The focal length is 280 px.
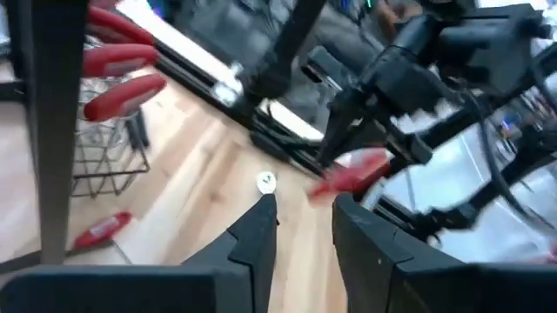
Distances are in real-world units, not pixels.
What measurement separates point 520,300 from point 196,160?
21.19 inches

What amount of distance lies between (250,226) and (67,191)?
0.578 feet

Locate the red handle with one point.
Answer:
[357, 169]

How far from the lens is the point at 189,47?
0.71 metres

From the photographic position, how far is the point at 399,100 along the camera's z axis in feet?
0.91

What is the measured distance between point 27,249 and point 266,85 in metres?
0.46

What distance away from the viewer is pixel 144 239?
409 mm

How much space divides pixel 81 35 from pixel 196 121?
0.49 m

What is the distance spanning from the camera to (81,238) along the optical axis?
0.35 metres

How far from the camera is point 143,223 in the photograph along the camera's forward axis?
0.42 meters

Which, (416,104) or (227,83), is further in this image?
(227,83)

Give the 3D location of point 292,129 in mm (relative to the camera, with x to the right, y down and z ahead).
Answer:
(33, -77, 743)

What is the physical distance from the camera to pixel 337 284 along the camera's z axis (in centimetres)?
55.8

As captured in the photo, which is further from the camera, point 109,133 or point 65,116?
point 109,133

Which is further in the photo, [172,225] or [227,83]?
[227,83]

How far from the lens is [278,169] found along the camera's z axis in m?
0.65

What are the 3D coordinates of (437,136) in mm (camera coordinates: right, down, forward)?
(332, -47, 594)

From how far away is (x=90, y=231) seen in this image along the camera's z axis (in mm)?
365
